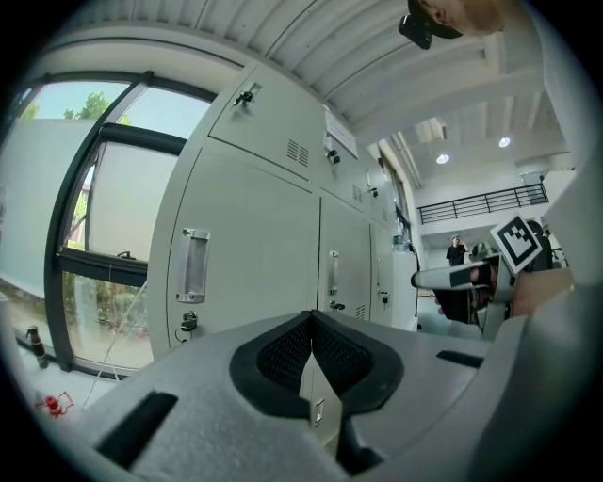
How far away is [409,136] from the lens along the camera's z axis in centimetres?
339.1

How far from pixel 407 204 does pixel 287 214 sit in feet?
20.563

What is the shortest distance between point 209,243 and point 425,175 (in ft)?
24.873

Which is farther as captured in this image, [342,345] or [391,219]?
[391,219]

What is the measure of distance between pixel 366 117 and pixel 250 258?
2.012 m

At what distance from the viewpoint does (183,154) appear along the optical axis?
0.172 meters

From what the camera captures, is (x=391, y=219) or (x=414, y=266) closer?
(x=391, y=219)

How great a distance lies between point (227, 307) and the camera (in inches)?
7.88

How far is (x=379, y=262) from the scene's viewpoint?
57.1 cm

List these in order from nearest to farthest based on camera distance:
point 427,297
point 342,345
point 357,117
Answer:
point 342,345 < point 357,117 < point 427,297

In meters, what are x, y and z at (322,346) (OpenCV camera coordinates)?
(0.012, 0.074, 0.086)

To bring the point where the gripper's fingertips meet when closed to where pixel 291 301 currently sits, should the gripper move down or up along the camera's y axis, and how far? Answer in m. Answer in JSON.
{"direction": "down", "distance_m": 0.070}

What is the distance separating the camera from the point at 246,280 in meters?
0.227

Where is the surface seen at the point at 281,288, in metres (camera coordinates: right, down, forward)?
(-0.047, 0.092, 0.267)

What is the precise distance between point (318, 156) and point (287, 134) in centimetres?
11.5

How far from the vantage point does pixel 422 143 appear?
3512 millimetres

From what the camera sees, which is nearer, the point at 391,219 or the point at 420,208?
the point at 391,219

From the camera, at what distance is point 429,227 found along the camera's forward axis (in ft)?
15.325

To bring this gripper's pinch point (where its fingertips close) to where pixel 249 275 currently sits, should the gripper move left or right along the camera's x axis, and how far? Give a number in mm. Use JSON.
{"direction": "left", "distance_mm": 104}

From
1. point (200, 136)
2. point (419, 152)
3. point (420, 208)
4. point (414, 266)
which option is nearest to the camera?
point (200, 136)

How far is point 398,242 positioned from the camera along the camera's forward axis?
2.775 ft

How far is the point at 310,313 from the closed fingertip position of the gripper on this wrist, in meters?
0.008

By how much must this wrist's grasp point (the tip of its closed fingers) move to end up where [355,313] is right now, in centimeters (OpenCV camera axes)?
(15.4, 18.1, 30.7)

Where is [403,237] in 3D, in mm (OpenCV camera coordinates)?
(670, -26, 860)

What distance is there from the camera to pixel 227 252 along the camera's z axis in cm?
21.2

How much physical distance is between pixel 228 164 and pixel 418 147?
633.5 cm

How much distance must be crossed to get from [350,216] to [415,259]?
3.087ft
